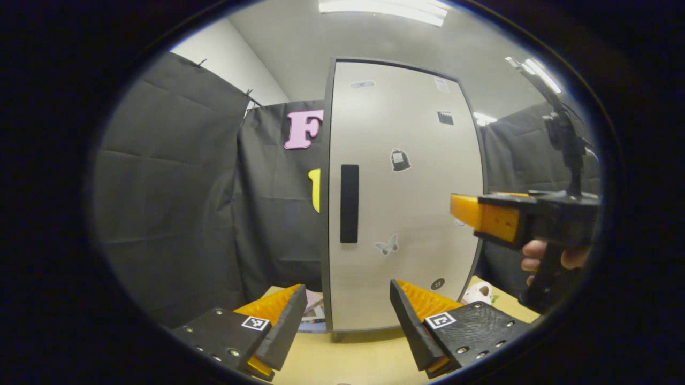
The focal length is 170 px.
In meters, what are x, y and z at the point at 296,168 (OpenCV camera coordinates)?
(-0.275, -0.185, 1.002)

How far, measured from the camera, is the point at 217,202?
31.24 inches

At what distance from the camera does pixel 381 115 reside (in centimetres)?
31.1

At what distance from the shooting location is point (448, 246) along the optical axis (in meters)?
0.313

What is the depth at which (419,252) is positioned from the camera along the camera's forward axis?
1.031 feet

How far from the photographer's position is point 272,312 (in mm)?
81

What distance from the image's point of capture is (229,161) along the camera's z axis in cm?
89.6

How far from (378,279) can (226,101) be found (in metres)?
1.353

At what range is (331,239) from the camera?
0.314 m

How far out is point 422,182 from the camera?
0.309 m

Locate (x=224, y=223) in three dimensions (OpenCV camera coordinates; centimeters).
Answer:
(-68.4, 18.7, 81.6)

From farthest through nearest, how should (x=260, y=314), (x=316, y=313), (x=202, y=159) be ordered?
(x=202, y=159) → (x=316, y=313) → (x=260, y=314)

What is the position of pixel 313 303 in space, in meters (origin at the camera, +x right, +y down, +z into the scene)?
(-0.110, 0.480, 0.536)

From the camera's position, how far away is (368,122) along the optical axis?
0.311 m

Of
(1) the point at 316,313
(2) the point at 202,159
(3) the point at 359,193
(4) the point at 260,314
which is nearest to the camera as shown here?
(4) the point at 260,314

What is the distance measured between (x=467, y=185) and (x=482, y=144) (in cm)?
12.6

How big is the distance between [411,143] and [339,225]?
233 mm

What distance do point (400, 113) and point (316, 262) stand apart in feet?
3.003

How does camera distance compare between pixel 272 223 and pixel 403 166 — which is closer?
pixel 403 166

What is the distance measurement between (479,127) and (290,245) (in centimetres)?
102.9

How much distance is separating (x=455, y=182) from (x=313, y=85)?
9.280 ft

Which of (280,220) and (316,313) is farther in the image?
(280,220)
